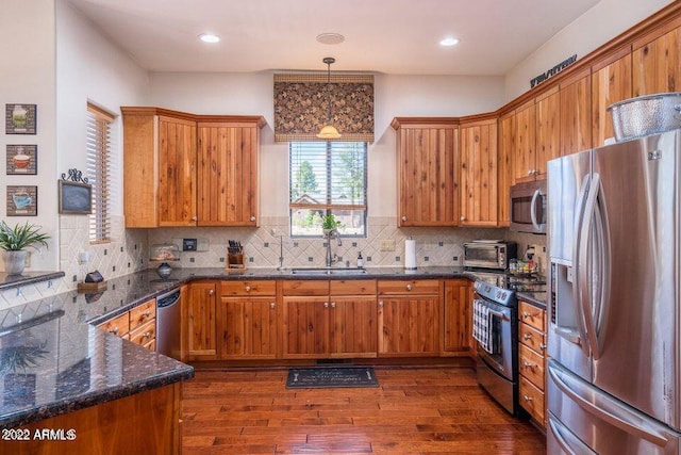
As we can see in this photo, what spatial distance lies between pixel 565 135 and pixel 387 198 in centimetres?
198

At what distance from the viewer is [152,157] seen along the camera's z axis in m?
3.84

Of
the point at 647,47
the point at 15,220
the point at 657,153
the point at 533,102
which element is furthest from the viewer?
the point at 533,102

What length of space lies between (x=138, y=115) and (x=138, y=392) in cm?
327

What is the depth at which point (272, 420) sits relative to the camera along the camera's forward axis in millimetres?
2922

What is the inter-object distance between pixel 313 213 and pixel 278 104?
1.23m

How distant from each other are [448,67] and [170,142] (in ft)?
9.50

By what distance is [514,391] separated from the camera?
2928mm

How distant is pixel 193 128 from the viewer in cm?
405

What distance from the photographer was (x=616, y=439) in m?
1.70

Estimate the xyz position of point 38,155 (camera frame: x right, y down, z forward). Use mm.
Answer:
(-2016, -484, 2740)

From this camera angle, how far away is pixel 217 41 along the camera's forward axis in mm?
3590

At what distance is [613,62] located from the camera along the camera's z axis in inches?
94.3

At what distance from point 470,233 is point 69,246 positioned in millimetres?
3708

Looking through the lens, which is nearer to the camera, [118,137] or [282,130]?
[118,137]

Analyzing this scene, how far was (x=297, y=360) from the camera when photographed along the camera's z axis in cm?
396

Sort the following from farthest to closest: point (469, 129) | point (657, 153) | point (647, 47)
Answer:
1. point (469, 129)
2. point (647, 47)
3. point (657, 153)

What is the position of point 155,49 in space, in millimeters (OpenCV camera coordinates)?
(-1708, -1644, 3793)

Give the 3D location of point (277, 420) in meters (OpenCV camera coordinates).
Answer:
(-0.45, 1.37, 2.92)

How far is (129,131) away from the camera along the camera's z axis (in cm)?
382

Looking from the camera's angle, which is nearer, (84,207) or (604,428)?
(604,428)

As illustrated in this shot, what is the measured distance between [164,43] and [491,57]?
120 inches

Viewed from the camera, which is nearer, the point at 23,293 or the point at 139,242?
the point at 23,293
